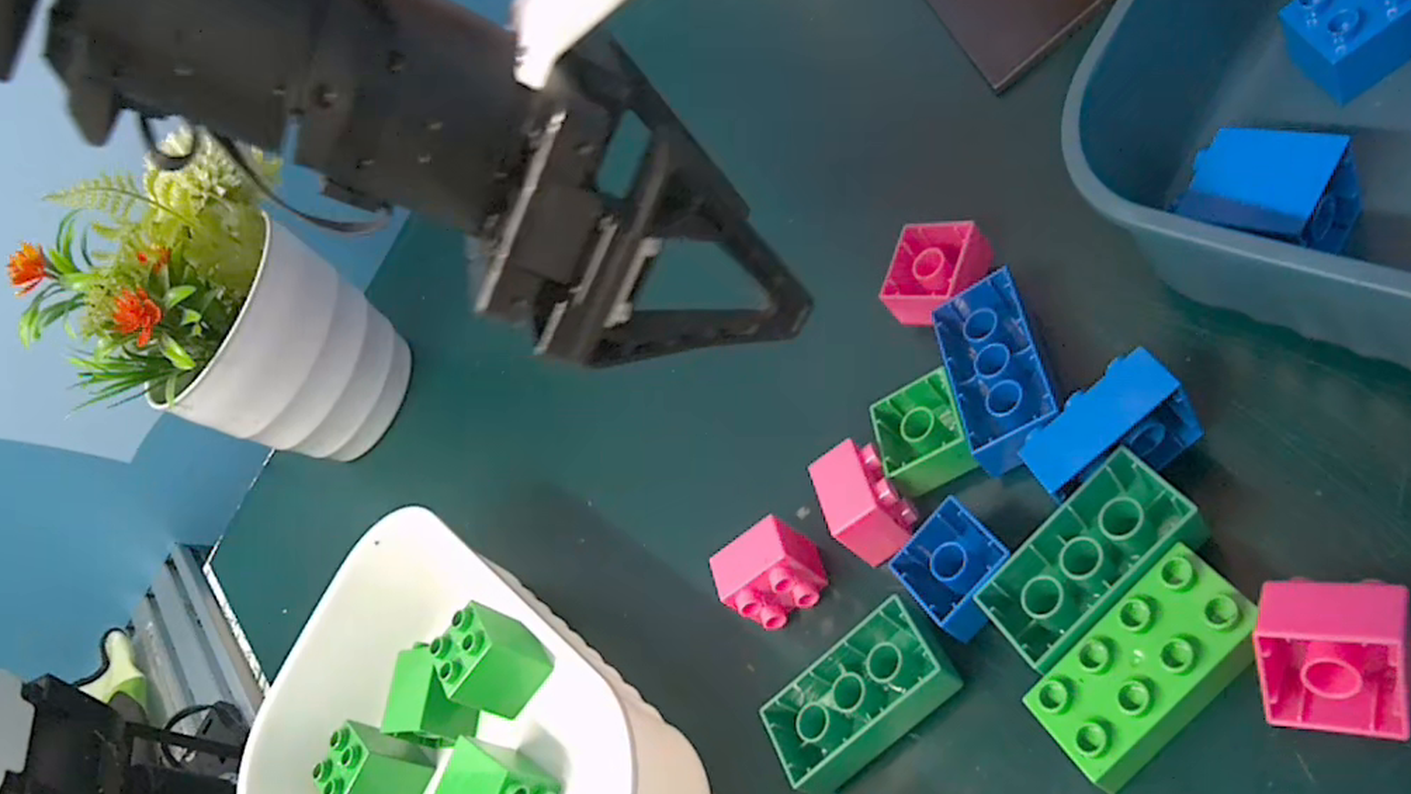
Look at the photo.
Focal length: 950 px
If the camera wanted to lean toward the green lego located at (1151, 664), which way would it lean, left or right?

right

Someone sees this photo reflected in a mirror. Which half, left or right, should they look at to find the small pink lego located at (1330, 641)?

left

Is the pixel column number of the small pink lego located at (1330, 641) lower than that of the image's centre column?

no

